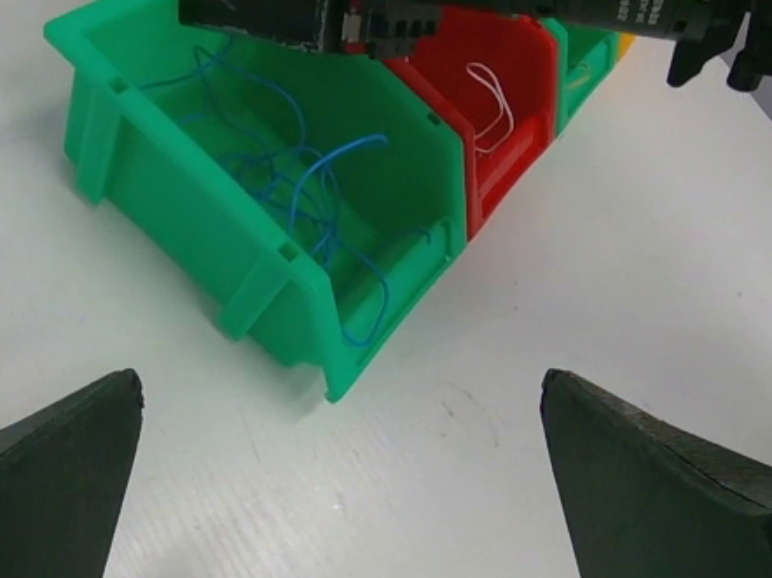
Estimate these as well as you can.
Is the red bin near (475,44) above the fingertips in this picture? Yes.
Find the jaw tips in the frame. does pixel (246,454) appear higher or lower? Lower.
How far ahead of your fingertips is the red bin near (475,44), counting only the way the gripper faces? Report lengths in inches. Roughly 11.6 inches.
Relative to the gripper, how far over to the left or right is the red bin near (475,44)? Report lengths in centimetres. 7.7 centimetres right.
